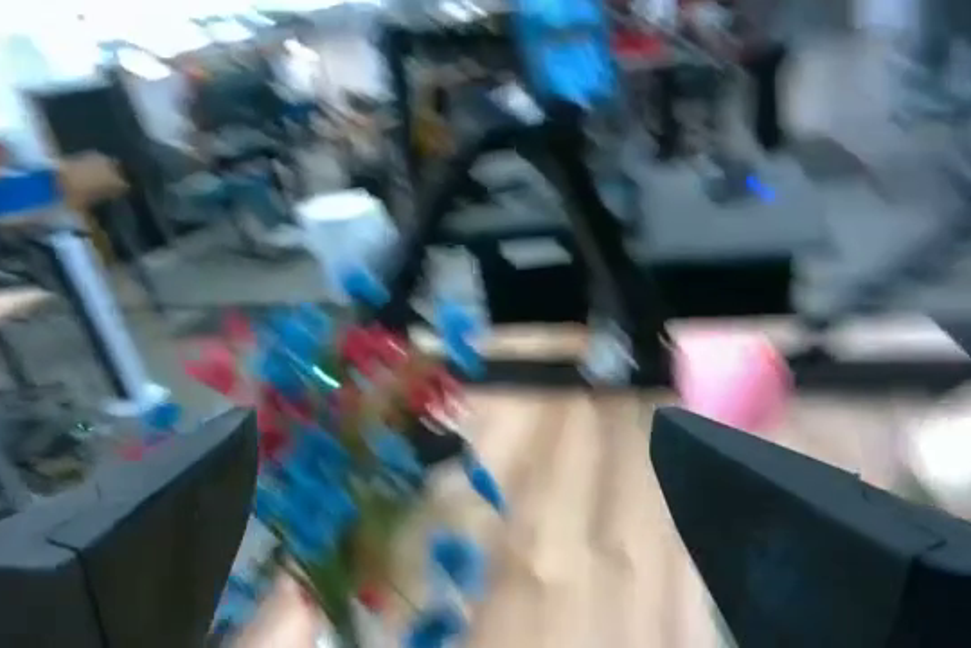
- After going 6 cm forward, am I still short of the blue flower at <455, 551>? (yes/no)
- yes
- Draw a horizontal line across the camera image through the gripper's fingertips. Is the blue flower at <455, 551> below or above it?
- below
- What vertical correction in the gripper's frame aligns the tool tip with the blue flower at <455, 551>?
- down 15.0 cm
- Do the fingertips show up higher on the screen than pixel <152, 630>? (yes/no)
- yes
